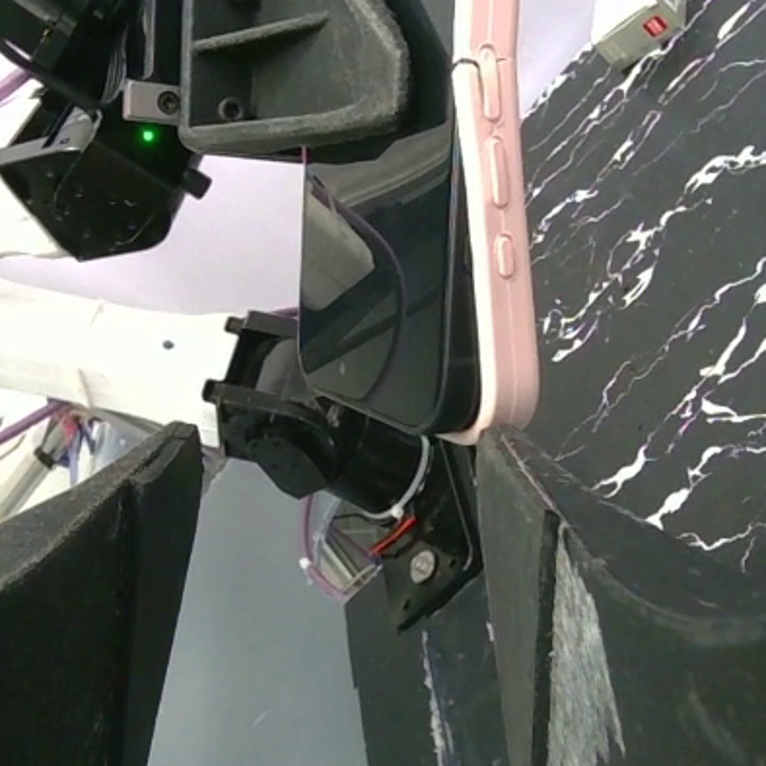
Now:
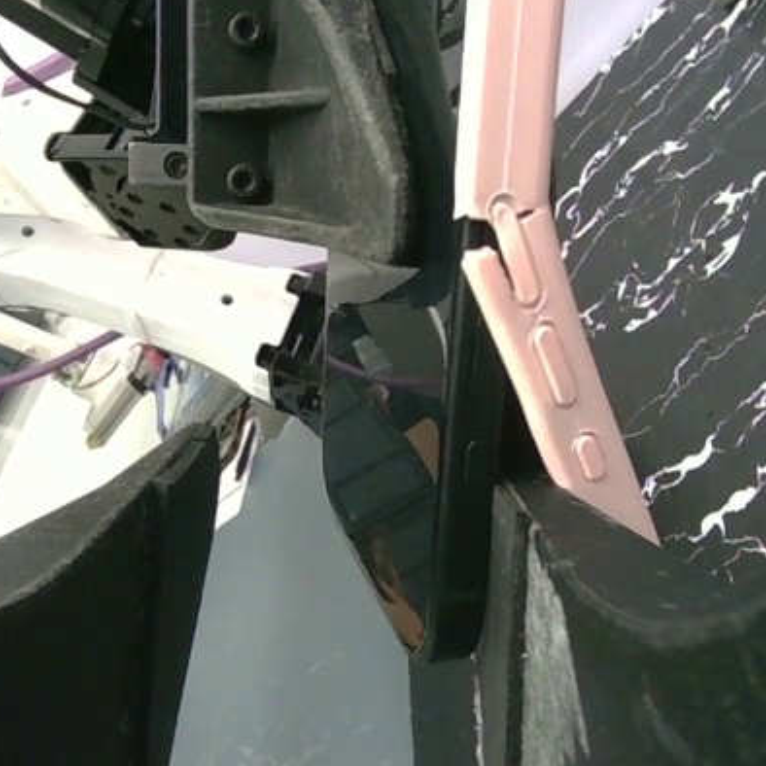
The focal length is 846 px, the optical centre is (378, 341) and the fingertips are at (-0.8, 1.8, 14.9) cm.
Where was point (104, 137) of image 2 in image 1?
[41, 139]
